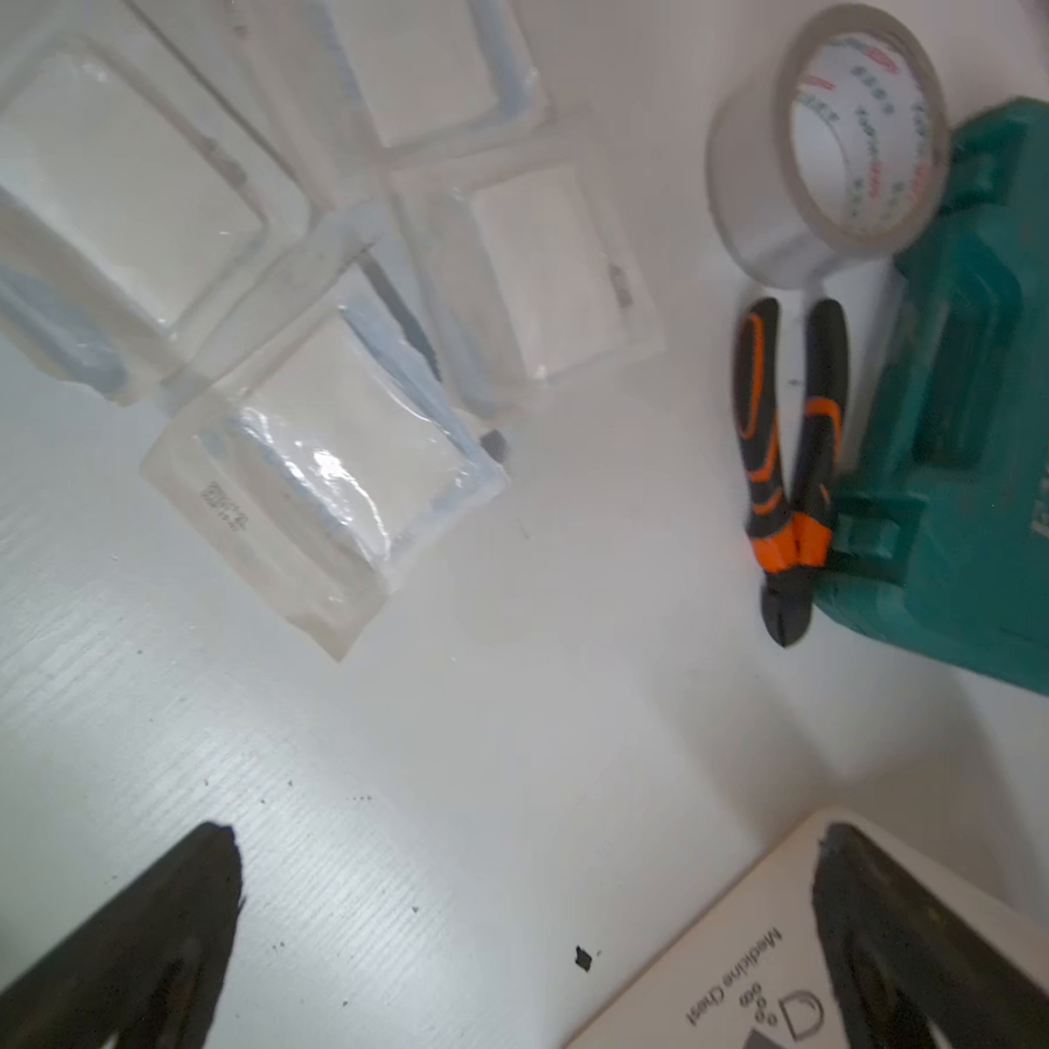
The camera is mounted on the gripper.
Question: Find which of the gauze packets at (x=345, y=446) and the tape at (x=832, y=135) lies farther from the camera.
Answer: the tape

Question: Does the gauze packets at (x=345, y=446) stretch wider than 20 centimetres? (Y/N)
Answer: N

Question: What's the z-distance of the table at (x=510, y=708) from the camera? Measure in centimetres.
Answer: about 26.1 centimetres

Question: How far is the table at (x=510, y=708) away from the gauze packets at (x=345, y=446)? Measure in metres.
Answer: about 0.128 metres

